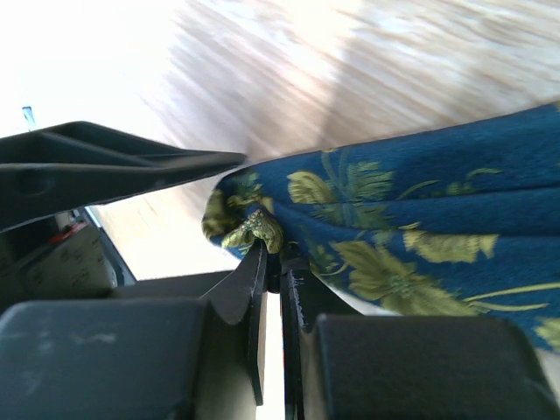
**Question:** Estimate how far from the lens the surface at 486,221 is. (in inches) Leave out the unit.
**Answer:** 3.2

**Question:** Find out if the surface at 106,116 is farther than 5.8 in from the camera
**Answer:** Yep

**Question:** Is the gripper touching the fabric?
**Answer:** Yes

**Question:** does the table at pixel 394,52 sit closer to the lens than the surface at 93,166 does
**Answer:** Yep

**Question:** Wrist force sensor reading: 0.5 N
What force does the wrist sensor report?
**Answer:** 0.5 N

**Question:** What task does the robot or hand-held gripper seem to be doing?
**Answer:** It seems to be gripping a piece of folded cloth to move or fold it.

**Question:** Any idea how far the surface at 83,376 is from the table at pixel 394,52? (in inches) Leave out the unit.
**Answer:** 3.8

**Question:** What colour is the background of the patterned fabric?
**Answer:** Dark blue

